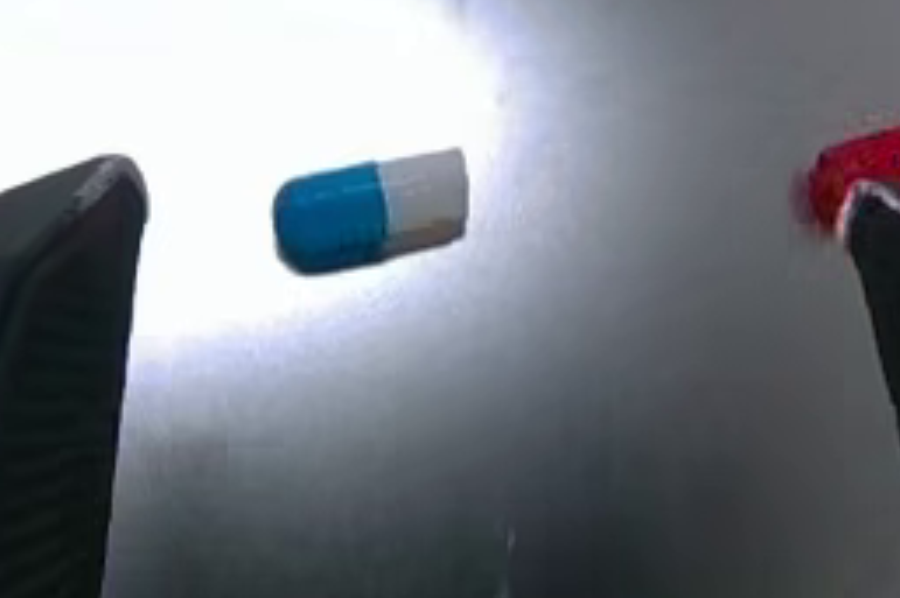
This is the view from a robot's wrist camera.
### Figure out the length of the blue-white capsule. Tell me briefly.
2.0 centimetres end to end.

### Estimate how far from the lens the blue-white capsule is. Tell me briefly.
Looks like 14.0 centimetres.

